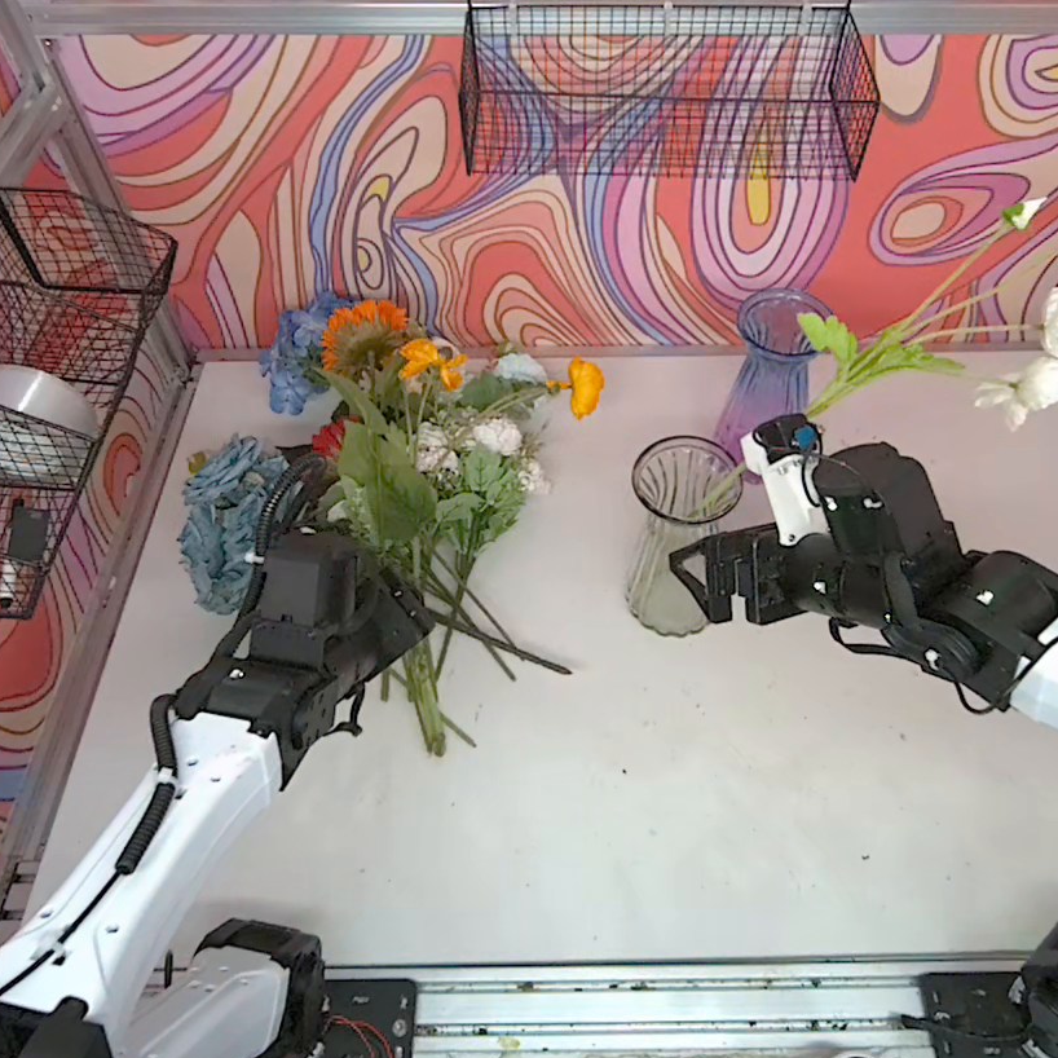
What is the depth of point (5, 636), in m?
0.908
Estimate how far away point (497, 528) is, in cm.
101.6
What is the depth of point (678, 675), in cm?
94.8
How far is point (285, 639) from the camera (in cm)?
63.8
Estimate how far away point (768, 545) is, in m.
0.683
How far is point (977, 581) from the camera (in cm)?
57.2
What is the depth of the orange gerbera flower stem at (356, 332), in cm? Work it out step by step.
Actual span ≈ 10.2 cm
Edge pixels: (323, 366), (390, 299)
Span in pixels = √((390 - 323)² + (366 - 299)²) = 95 px
Focal length ≈ 950 px
Distance from the camera = focal length × actual span / span in pixels = 950 × 10.2 / 95 = 102.0 cm
